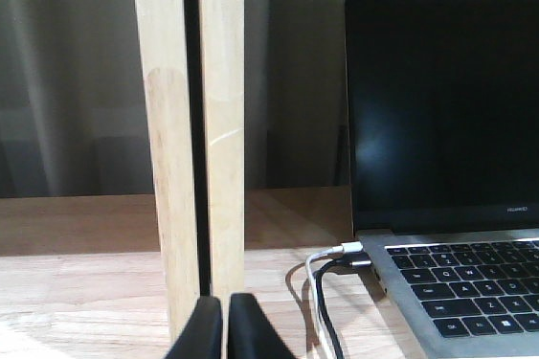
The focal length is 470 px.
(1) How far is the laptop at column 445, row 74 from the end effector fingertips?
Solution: 39.9 centimeters
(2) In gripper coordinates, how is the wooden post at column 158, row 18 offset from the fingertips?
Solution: 2.4 centimeters left, 7.4 centimeters up, 9.1 centimeters forward
